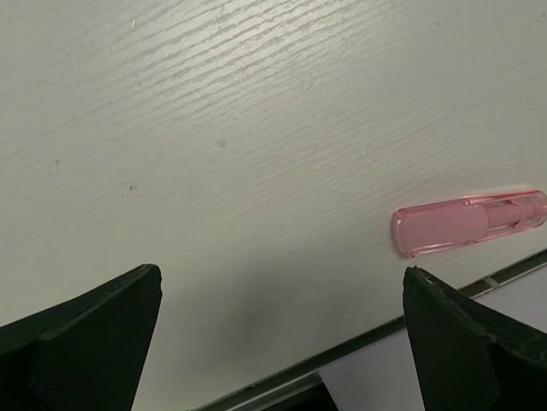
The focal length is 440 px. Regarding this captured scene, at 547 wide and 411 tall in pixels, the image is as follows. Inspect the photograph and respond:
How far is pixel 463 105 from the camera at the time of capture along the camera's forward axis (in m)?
0.230

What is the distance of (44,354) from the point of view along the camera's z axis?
83 mm

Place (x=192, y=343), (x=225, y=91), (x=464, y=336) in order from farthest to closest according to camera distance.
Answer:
(x=192, y=343), (x=225, y=91), (x=464, y=336)

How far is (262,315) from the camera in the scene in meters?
0.252

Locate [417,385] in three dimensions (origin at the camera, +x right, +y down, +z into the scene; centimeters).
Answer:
(8.6, 10.7, 25.1)

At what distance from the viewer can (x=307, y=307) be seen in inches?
9.84

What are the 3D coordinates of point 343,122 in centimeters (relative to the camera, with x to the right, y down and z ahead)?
(3.8, -4.4, 23.3)

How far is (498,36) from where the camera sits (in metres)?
0.224

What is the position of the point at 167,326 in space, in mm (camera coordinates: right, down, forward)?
(-61, 70, 255)

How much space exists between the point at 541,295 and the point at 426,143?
11.0 cm

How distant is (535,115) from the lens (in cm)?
22.9

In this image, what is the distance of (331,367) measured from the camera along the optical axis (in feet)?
0.822

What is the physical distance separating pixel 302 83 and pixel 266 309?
126mm

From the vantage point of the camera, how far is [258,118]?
0.768 feet

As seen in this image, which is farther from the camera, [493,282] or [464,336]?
[493,282]

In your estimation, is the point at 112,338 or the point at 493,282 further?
the point at 493,282

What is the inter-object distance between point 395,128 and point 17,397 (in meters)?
0.205

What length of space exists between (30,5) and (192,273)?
0.523 feet

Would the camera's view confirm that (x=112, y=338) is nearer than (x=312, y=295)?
Yes

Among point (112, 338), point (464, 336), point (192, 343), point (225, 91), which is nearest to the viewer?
point (464, 336)

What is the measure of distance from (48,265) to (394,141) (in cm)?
20.4

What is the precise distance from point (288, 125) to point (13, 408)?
0.185 metres

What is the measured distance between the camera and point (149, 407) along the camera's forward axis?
26.4 cm
